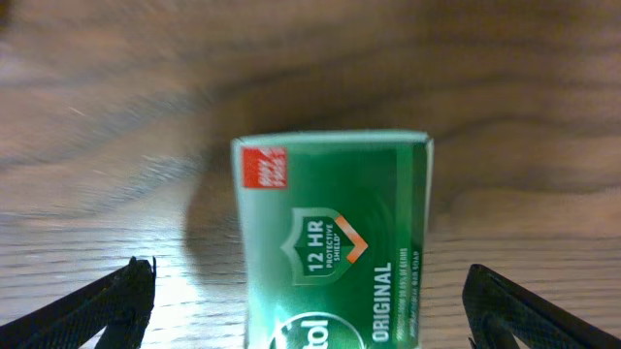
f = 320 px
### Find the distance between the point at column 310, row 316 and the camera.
8.5 cm.

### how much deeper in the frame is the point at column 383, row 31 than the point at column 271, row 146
2.2 cm.

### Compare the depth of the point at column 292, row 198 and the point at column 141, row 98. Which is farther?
The point at column 141, row 98.

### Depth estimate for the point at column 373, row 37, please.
10.5 cm.

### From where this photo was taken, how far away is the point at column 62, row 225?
11.0 cm.

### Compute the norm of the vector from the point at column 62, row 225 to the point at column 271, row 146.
8.5 cm.

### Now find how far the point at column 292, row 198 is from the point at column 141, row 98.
6.4 cm.

